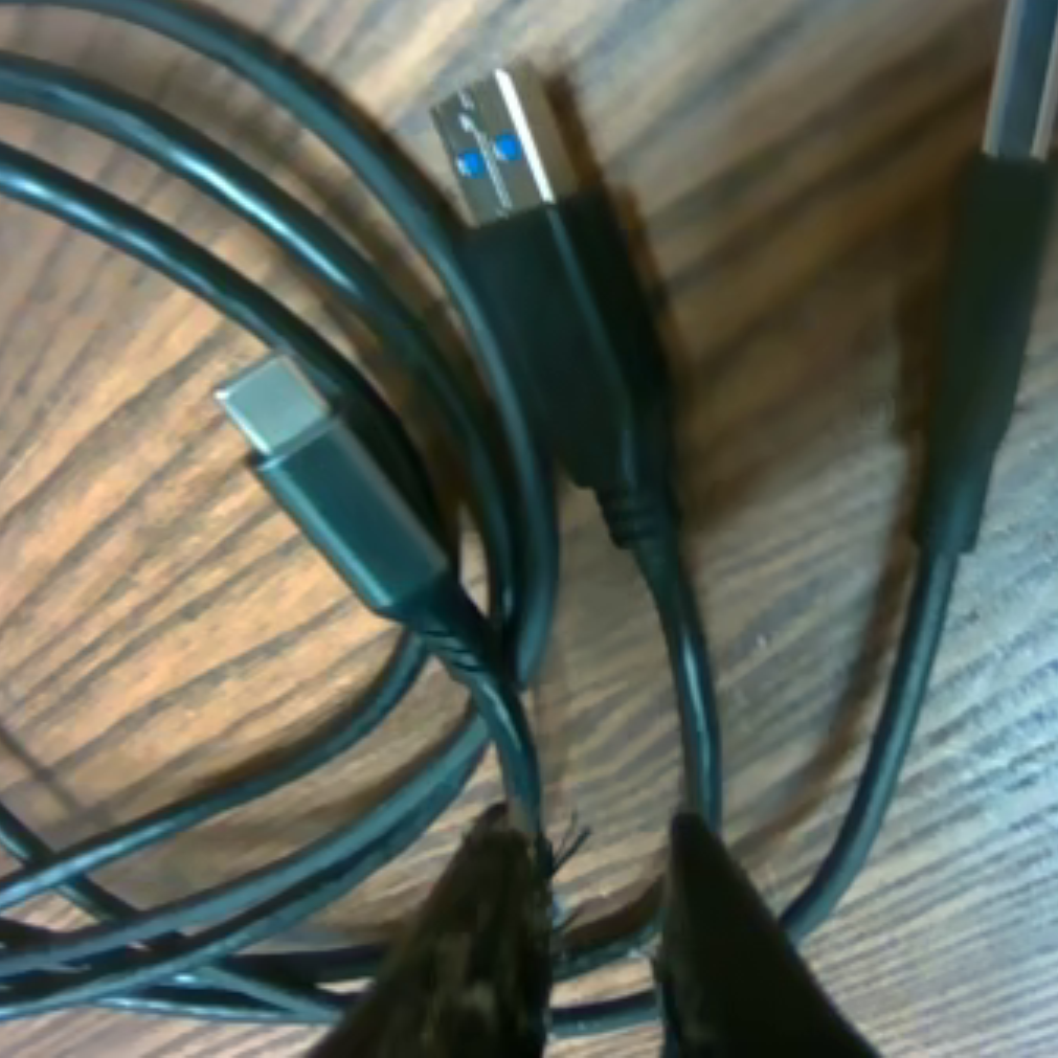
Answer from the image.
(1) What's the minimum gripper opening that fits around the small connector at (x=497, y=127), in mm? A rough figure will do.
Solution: about 11 millimeters
